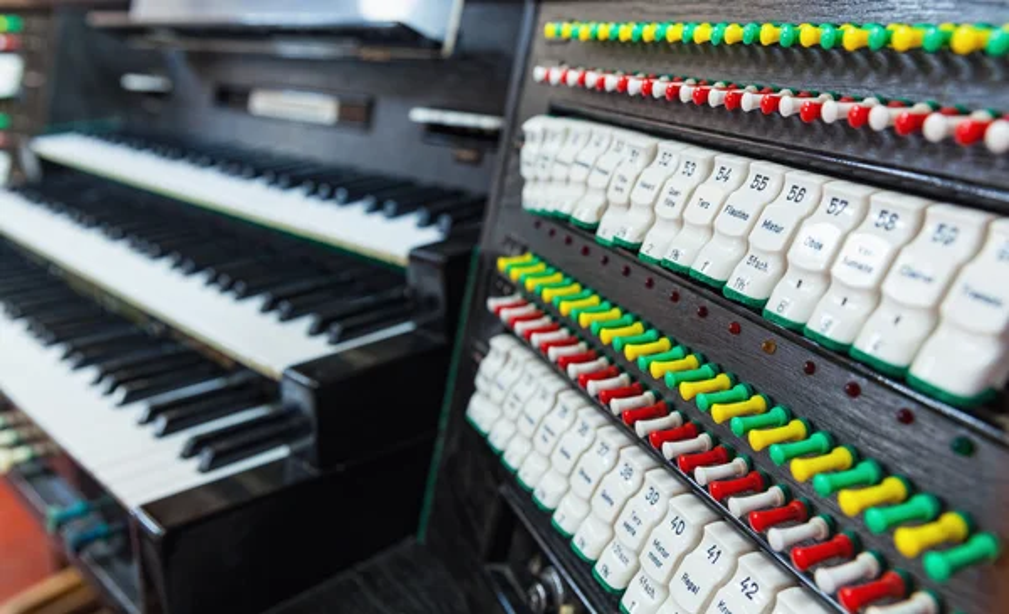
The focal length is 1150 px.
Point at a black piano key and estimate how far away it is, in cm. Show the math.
Location: (202, 396)
Opposite edges: (140, 414), (261, 379)
Size in pixels = sqrt((261 - 140)^2 + (414 - 379)^2) = 126 px
Physical size: about 7.0 cm
Depth = focal length * physical size / size in pixels = 1150 * 7.0 / 126 = 63.9 cm
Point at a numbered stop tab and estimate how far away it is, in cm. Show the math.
Location: (919, 286)
Opposite edges: (873, 365), (966, 209)
Size in pixels = sqrt((966 - 873)^2 + (365 - 209)^2) = 182 px
Physical size: about 4.8 cm
Depth = focal length * physical size / size in pixels = 1150 * 4.8 / 182 = 30.3 cm
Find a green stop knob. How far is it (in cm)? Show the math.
Location: (903, 513)
Opposite edges: (866, 522), (940, 503)
Size in pixels = sqrt((940 - 866)^2 + (522 - 503)^2) = 76 px
Physical size: about 2.0 cm
Depth = focal length * physical size / size in pixels = 1150 * 2.0 / 76 = 30.3 cm
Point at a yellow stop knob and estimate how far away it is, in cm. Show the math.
Location: (932, 534)
Opposite edges: (895, 545), (969, 522)
Size in pixels = sqrt((969 - 895)^2 + (545 - 522)^2) = 77 px
Physical size: about 2.0 cm
Depth = focal length * physical size / size in pixels = 1150 * 2.0 / 77 = 29.9 cm
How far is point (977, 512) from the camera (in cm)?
29.5
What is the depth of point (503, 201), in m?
0.539
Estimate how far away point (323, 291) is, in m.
0.679
